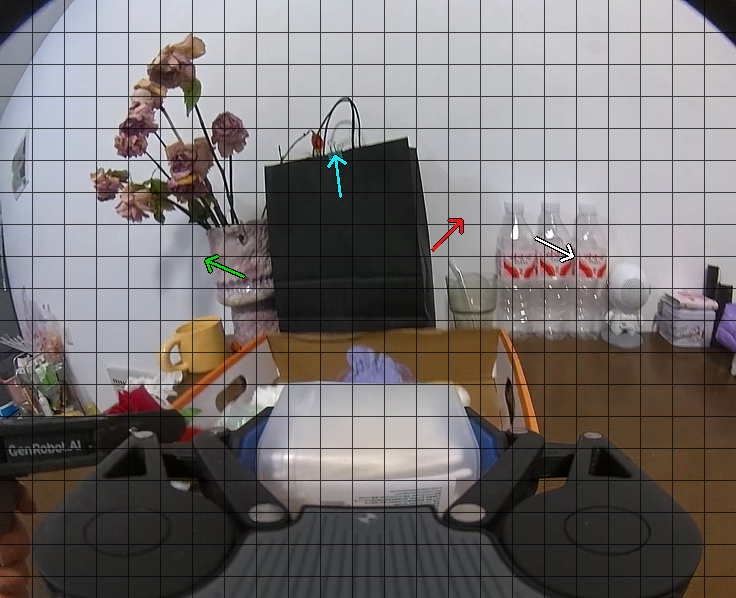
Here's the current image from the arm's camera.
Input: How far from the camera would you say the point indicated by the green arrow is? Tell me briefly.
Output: Its depth is about 73.5cm.
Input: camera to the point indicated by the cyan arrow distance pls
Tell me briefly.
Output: Its depth is about 47.3cm.
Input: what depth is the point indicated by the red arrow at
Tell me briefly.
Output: Approximately 54.6cm.
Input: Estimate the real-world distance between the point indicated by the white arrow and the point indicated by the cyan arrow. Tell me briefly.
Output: About 40.2cm apart.
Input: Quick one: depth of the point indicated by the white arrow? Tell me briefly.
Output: Depth: 46.6cm.
